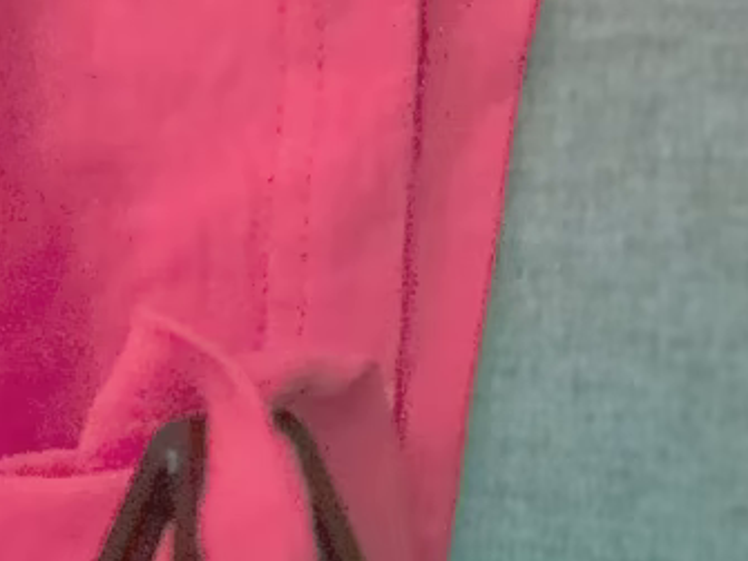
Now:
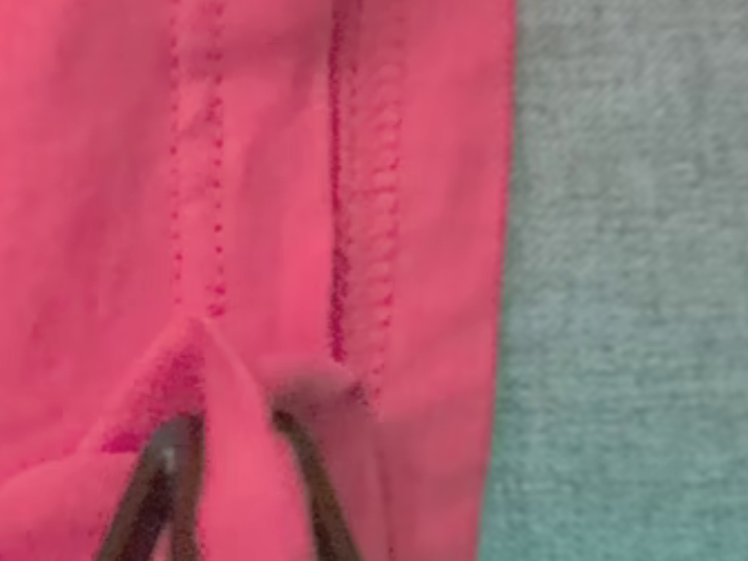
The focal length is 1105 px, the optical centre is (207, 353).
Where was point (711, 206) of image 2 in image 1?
out of view
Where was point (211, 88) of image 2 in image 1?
out of view
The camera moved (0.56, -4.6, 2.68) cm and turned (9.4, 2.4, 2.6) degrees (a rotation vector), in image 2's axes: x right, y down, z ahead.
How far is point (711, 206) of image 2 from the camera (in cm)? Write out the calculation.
In image 1: out of view, so can't triangulate
Estimated depth ≈ 11.7 cm
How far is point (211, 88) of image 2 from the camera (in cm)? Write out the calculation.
In image 1: out of view, so can't triangulate
Estimated depth ≈ 12.6 cm
